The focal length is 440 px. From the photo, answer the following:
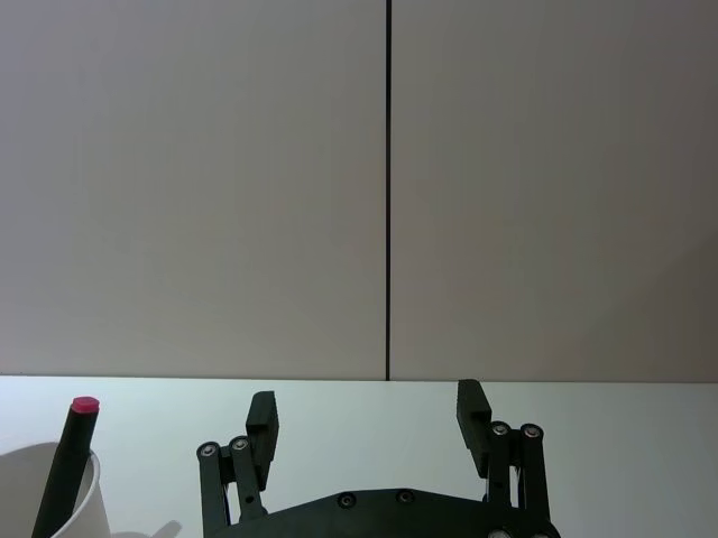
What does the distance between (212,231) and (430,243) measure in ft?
0.686

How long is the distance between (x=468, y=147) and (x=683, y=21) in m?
0.176

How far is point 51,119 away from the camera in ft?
1.265

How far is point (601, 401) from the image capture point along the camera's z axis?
1.501 ft

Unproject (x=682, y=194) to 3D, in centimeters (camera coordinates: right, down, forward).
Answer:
(28.7, -6.6, 38.5)

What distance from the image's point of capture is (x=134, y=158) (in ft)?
1.306

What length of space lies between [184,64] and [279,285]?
21.4cm

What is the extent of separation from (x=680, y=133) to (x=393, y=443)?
14.42 inches

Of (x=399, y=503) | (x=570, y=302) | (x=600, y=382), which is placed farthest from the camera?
(x=600, y=382)

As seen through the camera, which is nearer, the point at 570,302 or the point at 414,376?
the point at 570,302

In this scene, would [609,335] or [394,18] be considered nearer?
[394,18]

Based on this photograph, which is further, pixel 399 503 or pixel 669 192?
pixel 669 192

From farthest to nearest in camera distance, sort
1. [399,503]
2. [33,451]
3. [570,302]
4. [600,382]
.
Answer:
[600,382] > [570,302] > [33,451] > [399,503]

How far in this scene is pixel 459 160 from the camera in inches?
15.11

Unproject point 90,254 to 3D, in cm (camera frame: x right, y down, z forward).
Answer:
(-26.9, -1.5, 44.3)

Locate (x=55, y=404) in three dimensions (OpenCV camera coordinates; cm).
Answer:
(-32.3, 14.5, 47.0)

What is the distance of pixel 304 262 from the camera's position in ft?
1.427

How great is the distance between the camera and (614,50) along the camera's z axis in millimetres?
339

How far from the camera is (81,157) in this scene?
0.399m

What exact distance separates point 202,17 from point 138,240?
0.701ft

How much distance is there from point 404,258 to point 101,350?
356mm

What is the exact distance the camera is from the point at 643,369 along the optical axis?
0.471m

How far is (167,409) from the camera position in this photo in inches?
18.11
